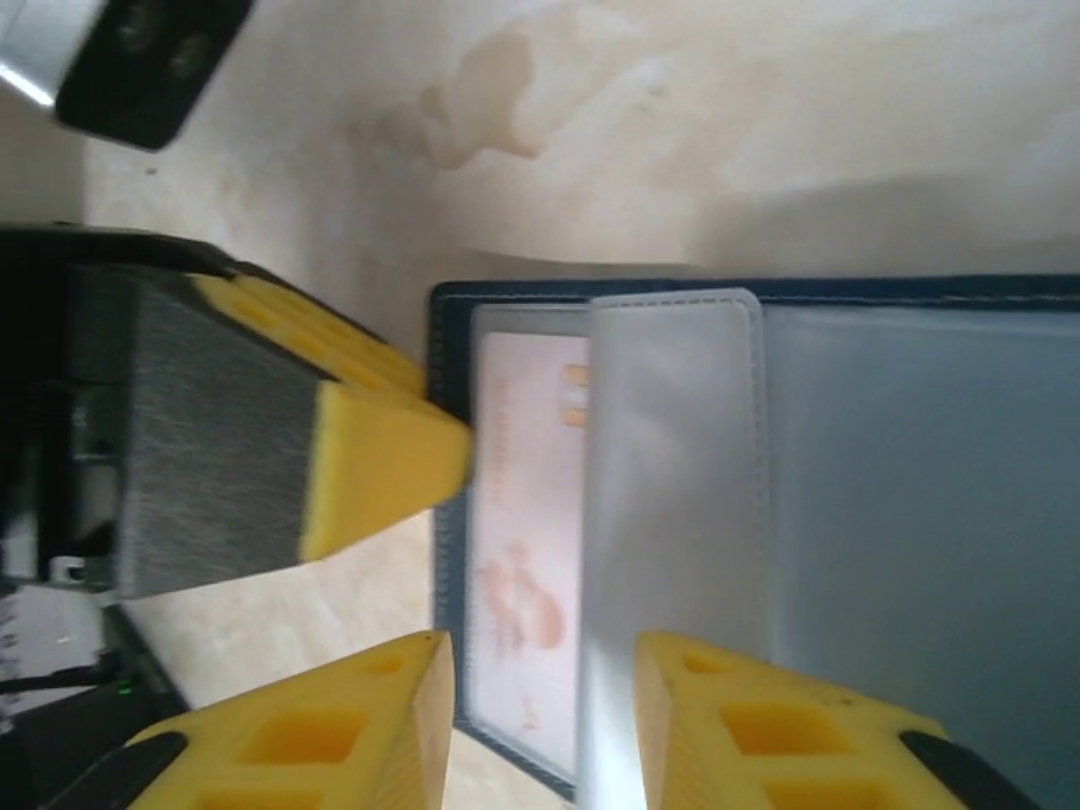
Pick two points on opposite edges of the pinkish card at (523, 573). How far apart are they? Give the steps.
Physical size ≈ 9.6 cm
Edges: (517, 753), (532, 304)
Size in the image = sqrt((532 - 517)^2 + (753 - 304)^2) = 449 px
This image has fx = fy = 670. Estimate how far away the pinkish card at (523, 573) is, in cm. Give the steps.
Distance from the camera = focal length * physical size / size in the image = 670 * 9.6 / 449 = 14.3 cm
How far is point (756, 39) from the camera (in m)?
0.10
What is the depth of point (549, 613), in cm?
13.5
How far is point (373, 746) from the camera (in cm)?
6.2
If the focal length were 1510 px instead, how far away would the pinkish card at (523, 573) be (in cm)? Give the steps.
Distance from the camera = focal length * physical size / size in the image = 1510 * 9.6 / 449 = 32.3 cm
